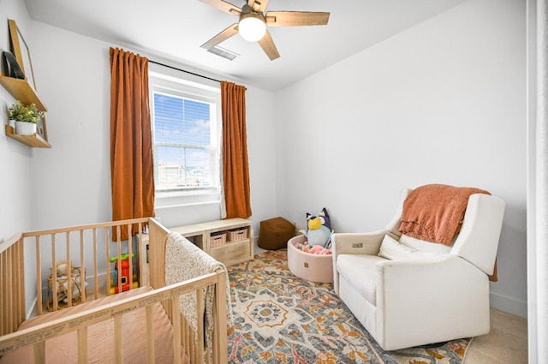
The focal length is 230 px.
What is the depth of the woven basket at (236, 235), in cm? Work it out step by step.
Endpoints: (226, 236), (248, 232)
True size ~ 28.4 cm
Size in the image = sqrt((248 - 226)**2 + (236 - 232)**2) = 22 px
Distance from the camera = focal length * true size / size in the image = 230 * 28.4 / 22 = 296.9 cm
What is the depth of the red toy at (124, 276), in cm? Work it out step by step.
Endpoints: (123, 253), (123, 292)
True size ~ 38.5 cm
Size in the image = 292 - 253 = 39 px
Distance from the camera = focal length * true size / size in the image = 230 * 38.5 / 39 = 227.1 cm
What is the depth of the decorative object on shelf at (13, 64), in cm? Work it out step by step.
Endpoints: (3, 50), (17, 79)
True size ~ 19.1 cm
Size in the image = sqrt((17 - 3)**2 + (79 - 50)**2) = 32 px
Distance from the camera = focal length * true size / size in the image = 230 * 19.1 / 32 = 137.3 cm
